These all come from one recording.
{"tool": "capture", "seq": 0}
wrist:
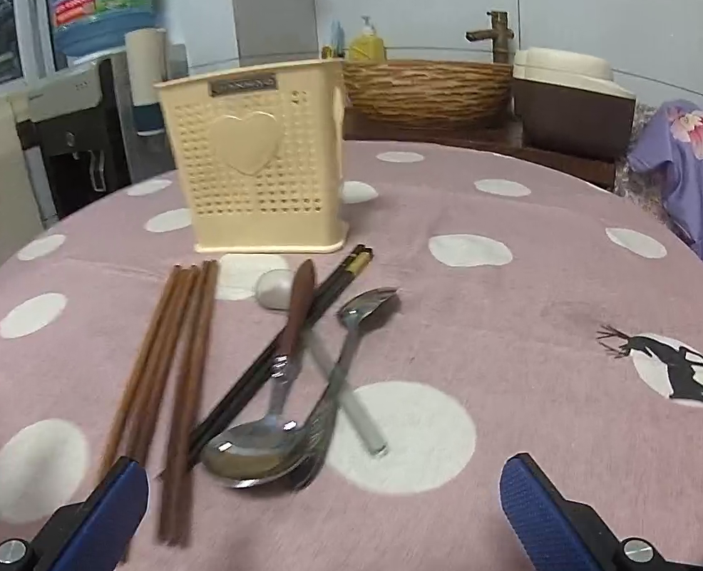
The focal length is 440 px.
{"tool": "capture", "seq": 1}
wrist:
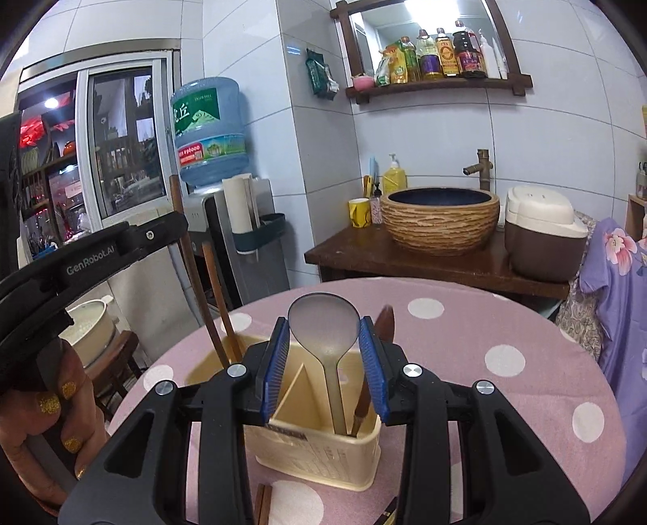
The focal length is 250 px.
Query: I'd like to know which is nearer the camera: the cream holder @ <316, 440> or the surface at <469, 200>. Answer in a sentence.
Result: Checking the cream holder @ <316, 440> against the surface at <469, 200>, the one with less depth is the cream holder @ <316, 440>.
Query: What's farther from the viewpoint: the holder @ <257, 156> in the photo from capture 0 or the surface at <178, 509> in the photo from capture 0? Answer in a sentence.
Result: Of the holder @ <257, 156> in the photo from capture 0 and the surface at <178, 509> in the photo from capture 0, the one sitting further away is the holder @ <257, 156> in the photo from capture 0.
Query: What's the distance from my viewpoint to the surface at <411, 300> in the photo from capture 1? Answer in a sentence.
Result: The surface at <411, 300> in the photo from capture 1 sits 46.9 centimetres from the camera.
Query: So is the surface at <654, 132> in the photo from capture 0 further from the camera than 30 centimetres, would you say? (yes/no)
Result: yes
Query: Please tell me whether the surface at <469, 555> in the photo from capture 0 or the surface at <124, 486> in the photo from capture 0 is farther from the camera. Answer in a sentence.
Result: In terms of distance to the camera, between the surface at <469, 555> in the photo from capture 0 and the surface at <124, 486> in the photo from capture 0 the larger belongs to the surface at <469, 555> in the photo from capture 0.
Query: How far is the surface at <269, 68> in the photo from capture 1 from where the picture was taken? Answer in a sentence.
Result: The surface at <269, 68> in the photo from capture 1 has a depth from the camera of 64.5 centimetres.
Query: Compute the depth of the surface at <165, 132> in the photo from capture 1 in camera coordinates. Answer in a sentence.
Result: The distance from the camera to the surface at <165, 132> in the photo from capture 1 is 78.4 centimetres.
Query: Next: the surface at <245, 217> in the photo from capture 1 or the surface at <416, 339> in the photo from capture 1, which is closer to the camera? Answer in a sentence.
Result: Comparing the surface at <245, 217> in the photo from capture 1 with the surface at <416, 339> in the photo from capture 1, the nearer to the camera is the surface at <416, 339> in the photo from capture 1.
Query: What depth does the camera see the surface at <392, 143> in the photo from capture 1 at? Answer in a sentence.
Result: The surface at <392, 143> in the photo from capture 1 appears at a camera distance of 92.8 centimetres.
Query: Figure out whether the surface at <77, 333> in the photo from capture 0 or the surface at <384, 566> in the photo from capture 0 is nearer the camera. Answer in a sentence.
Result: For the surface at <384, 566> in the photo from capture 0 versus the surface at <77, 333> in the photo from capture 0, closer to the camera is the surface at <384, 566> in the photo from capture 0.
